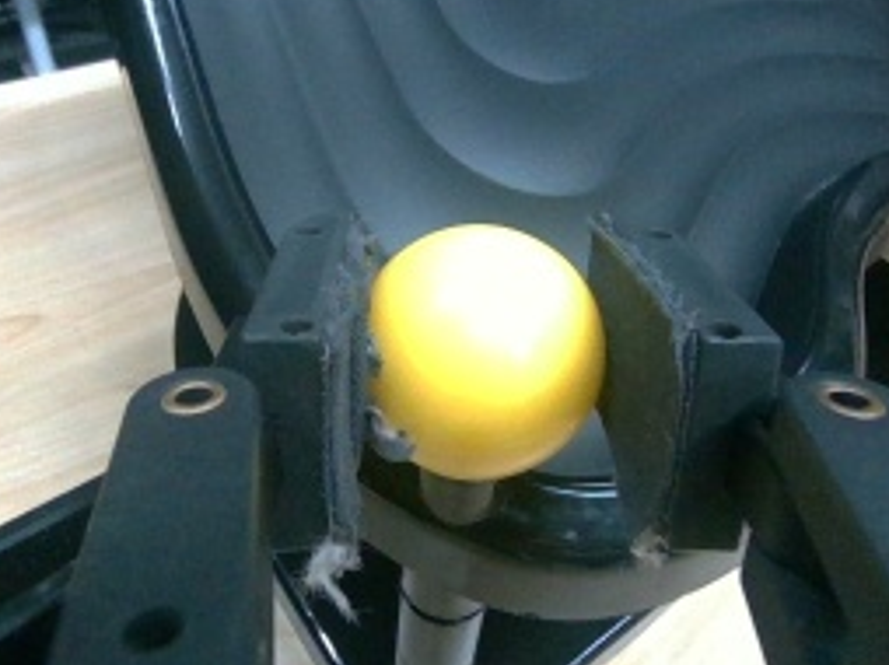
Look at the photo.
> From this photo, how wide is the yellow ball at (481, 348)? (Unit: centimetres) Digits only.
2.8
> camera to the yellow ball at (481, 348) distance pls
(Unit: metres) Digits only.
0.086
